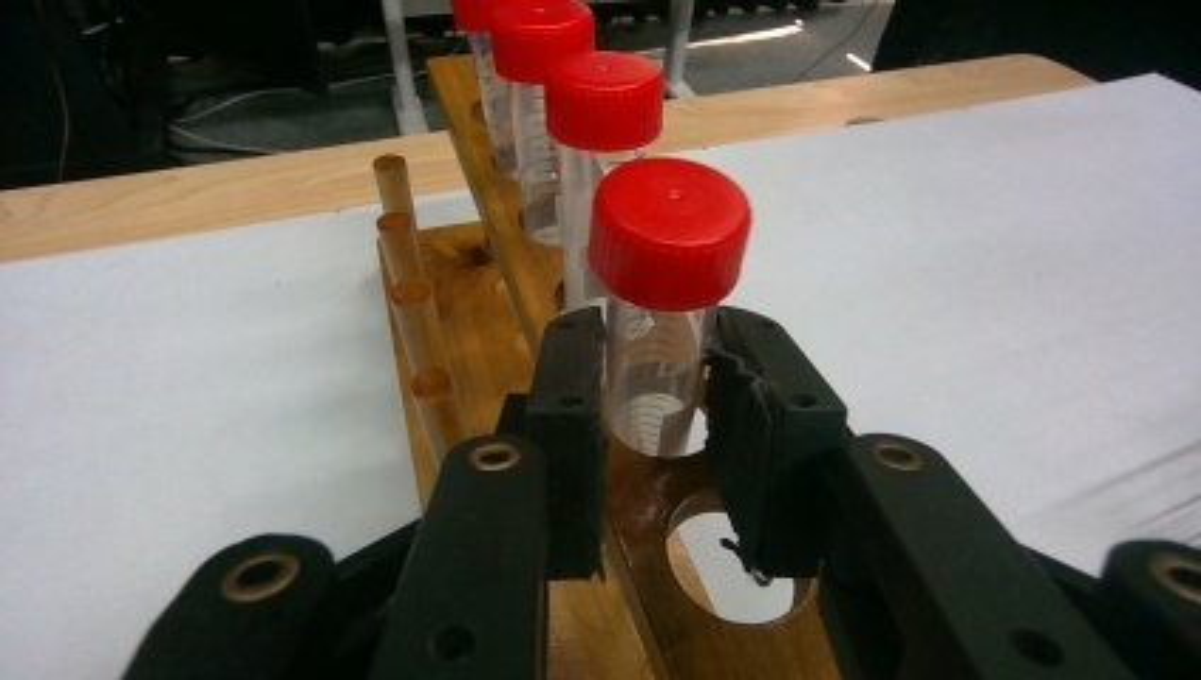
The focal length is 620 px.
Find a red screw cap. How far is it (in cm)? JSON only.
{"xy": [669, 208], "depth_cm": 7.0}
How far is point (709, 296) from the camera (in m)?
0.074
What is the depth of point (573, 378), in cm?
8.0
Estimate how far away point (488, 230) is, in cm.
15.6
